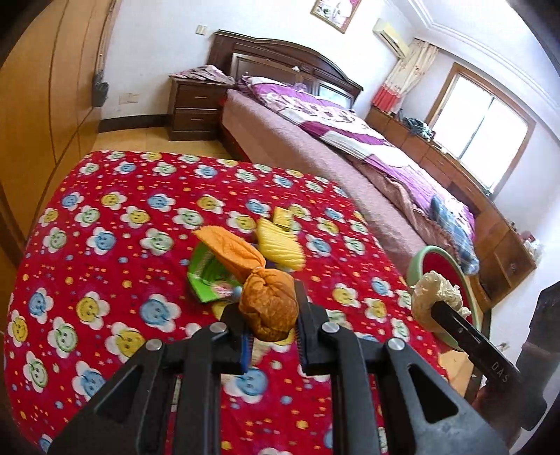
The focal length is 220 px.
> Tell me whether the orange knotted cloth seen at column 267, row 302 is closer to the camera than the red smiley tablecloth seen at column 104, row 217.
Yes
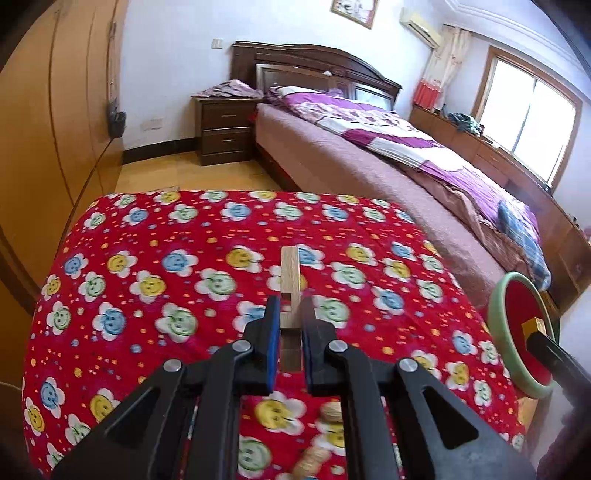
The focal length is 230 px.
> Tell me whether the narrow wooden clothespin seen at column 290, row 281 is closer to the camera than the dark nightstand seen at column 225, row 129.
Yes
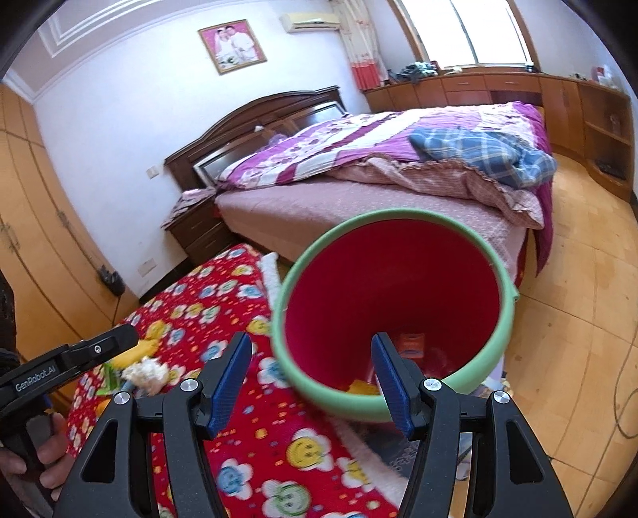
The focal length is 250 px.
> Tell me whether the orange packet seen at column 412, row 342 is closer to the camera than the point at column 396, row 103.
Yes
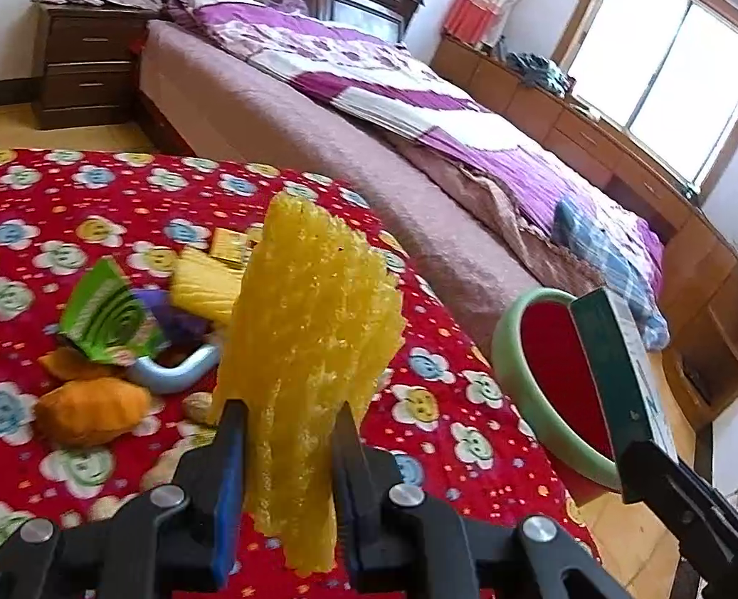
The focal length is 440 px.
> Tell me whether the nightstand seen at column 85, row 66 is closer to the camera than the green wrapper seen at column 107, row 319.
No
